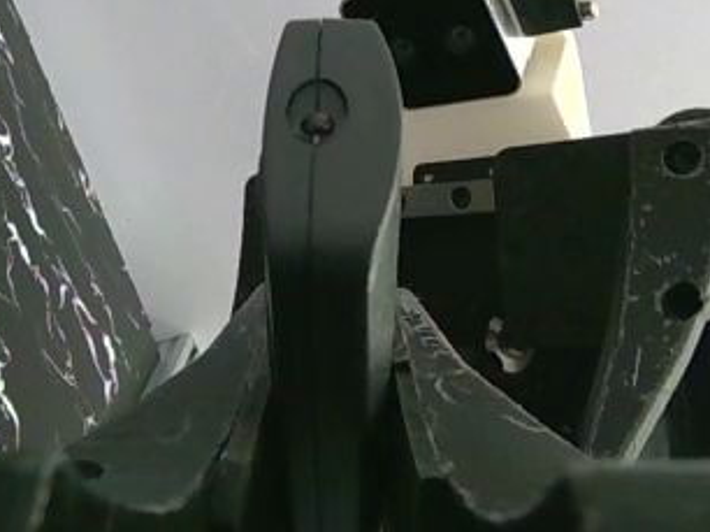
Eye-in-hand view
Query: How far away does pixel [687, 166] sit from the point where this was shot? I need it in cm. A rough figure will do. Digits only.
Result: 19
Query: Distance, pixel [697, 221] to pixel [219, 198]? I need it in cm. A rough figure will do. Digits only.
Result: 62
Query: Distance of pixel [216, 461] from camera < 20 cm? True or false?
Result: true
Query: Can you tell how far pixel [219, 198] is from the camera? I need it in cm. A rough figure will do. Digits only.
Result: 78
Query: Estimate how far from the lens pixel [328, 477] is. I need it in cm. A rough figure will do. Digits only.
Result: 10
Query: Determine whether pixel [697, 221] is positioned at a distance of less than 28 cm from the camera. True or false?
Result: true
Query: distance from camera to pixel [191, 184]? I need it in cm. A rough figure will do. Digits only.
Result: 77
